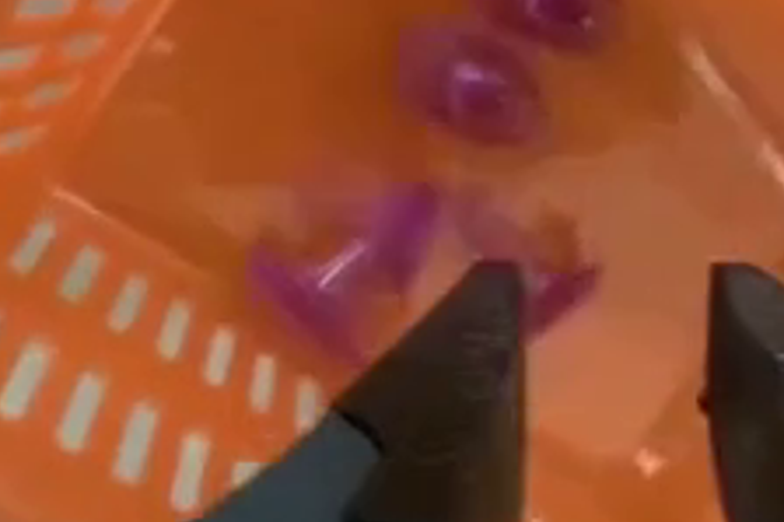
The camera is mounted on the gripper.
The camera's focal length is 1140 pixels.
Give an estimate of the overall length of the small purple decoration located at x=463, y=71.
About 2.3 centimetres
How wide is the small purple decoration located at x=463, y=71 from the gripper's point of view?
About 1.5 centimetres
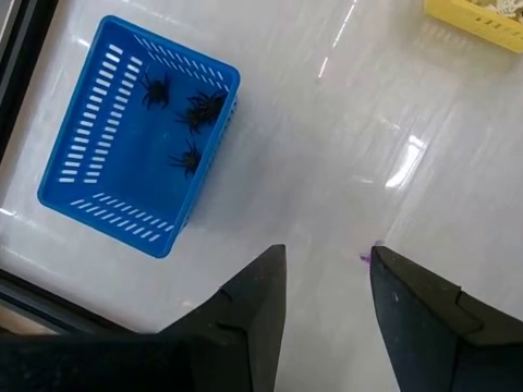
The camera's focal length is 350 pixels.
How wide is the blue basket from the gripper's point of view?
About 11.5 centimetres
